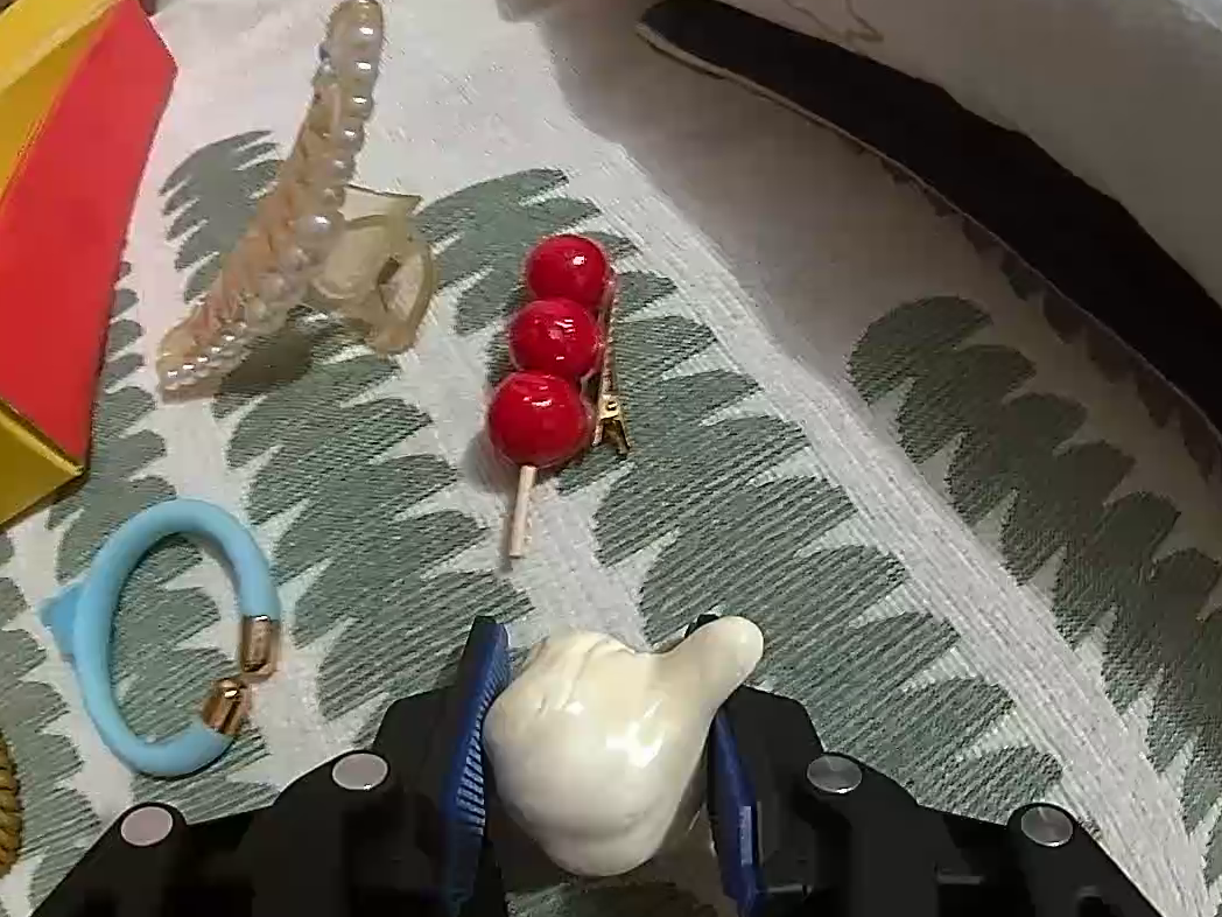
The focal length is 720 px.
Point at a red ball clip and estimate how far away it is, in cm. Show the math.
Pixel: (555, 347)
Opposite edges: (496, 390), (585, 401)
Span in pixels = √((585 − 496)² + (401 − 390)²) = 90 px
Actual span ≈ 1.8 cm
Depth = focal length × actual span ÷ span in pixels = 720 × 1.8 ÷ 90 = 14.4 cm
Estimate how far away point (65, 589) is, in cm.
15.0
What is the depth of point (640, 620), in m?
0.128
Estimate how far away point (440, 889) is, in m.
0.062
